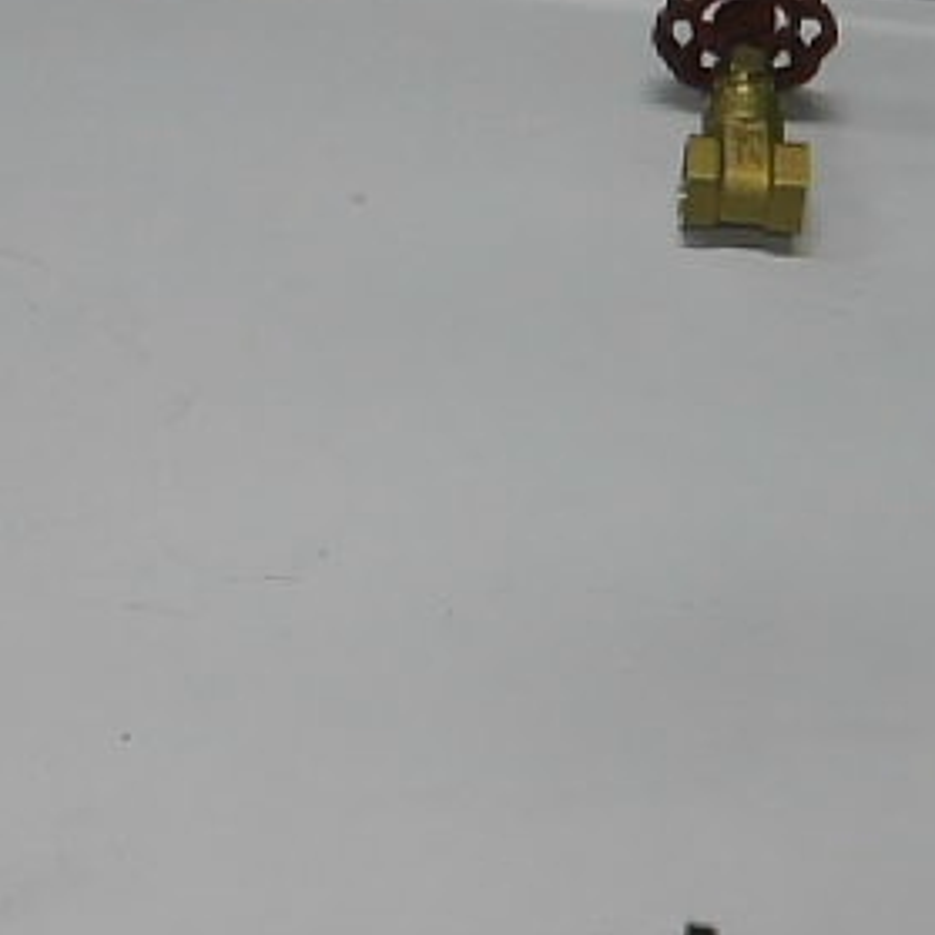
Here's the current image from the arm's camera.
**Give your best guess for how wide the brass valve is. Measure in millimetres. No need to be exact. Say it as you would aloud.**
twenty-nine millimetres

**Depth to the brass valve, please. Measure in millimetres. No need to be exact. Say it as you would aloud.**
four hundred forty-nine millimetres

